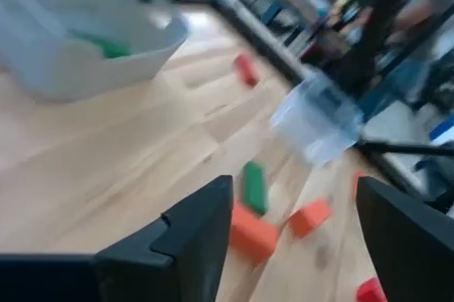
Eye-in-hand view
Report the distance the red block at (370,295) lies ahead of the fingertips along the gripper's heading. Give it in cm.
21.5 cm
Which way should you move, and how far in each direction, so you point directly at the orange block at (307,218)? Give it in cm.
right by 3.5 cm / down by 18.1 cm
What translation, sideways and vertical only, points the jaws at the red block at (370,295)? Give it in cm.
right by 11.3 cm / down by 26.8 cm
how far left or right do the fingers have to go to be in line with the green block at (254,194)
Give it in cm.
left by 3.1 cm
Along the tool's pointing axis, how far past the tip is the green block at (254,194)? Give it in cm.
24.9 cm
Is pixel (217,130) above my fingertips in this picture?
yes
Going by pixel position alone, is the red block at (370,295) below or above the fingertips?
below
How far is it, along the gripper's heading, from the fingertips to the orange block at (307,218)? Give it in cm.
25.2 cm
